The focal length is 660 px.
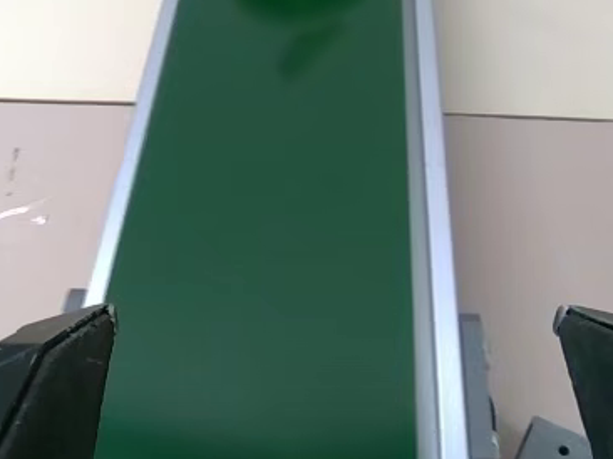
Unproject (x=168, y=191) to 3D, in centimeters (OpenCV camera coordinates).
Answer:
(-3.7, -1.0, 17.4)

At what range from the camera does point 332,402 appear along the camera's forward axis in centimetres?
13.3

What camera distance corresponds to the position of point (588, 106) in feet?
0.903

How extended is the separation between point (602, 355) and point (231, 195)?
104mm

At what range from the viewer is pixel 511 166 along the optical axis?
0.849 feet

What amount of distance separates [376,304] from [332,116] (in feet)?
0.202

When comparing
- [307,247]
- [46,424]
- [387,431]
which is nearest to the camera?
[46,424]

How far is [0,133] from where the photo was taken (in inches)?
12.31

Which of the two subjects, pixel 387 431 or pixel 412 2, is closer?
pixel 387 431

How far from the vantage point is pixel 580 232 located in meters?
0.236

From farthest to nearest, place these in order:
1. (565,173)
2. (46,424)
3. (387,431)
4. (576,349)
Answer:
(565,173)
(387,431)
(576,349)
(46,424)

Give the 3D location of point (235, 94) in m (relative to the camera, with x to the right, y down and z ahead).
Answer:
(-0.021, -0.039, 0.198)

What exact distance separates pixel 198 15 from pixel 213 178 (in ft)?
0.258

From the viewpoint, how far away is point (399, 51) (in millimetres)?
198

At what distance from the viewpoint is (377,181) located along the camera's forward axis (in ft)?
0.546

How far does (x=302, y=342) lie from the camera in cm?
14.3

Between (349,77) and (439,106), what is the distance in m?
0.029

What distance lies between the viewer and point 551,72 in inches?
11.40

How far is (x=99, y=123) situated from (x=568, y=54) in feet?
0.697

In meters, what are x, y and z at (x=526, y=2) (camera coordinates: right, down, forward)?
(0.103, -0.106, 0.321)

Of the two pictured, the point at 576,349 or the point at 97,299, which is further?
the point at 97,299

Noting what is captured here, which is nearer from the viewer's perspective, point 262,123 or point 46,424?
point 46,424

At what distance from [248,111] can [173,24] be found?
2.29 inches
